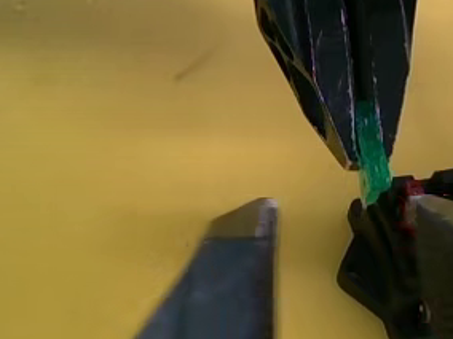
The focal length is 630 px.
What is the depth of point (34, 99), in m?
0.235
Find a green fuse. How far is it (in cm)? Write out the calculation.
Location: (374, 166)
Endpoints: (368, 101), (377, 198)
Span in the image = sqrt((377 - 368)^2 + (198 - 101)^2) = 97 px
Real span: about 2.0 cm
Distance = focal length * real span / span in the image = 630 * 2.0 / 97 = 13.0 cm
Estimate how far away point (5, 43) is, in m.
0.253
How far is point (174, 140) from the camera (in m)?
0.227
